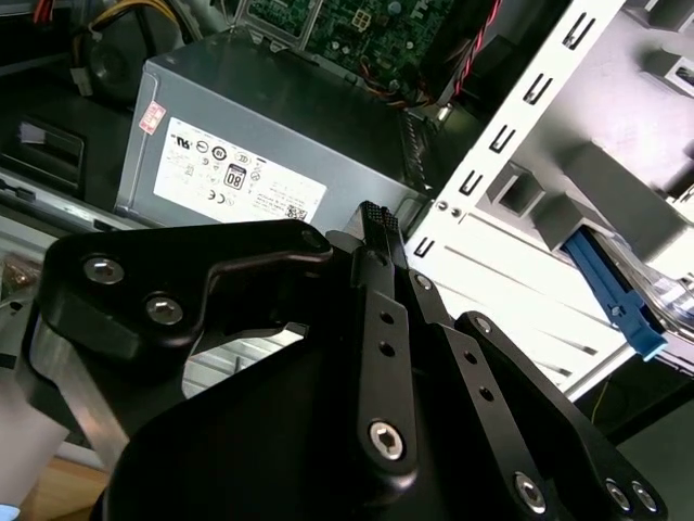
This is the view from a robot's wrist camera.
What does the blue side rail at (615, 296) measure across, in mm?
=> Somewhere near 20 mm.
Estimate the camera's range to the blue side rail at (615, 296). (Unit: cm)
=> 28.3 cm from the camera.
